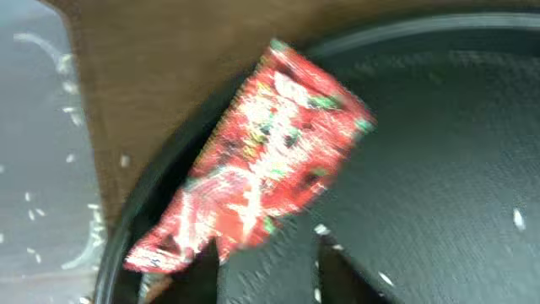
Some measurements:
what move, relative to the hand itself, reaches the red snack wrapper
A rough figure will do. Reply in plain English.
Looks like 1 cm to the right, 3 cm up and 5 cm forward.
left or right for the round black tray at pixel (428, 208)
Reply in plain English.
Right, no doubt.
Is the gripper going to be short of the round black tray even after moving 7.9 cm in the direction it points? (Y/N)
N
